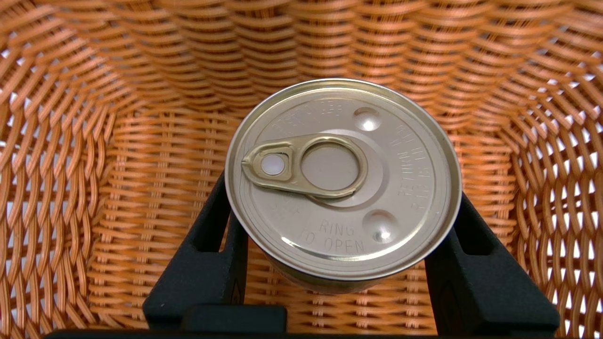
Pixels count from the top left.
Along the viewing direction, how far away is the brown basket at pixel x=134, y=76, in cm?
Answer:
15.9 centimetres
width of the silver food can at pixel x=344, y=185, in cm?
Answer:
6.6 centimetres
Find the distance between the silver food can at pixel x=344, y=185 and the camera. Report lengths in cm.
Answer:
8.7 centimetres
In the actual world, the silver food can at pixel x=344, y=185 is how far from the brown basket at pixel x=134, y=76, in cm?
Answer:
13.4 centimetres
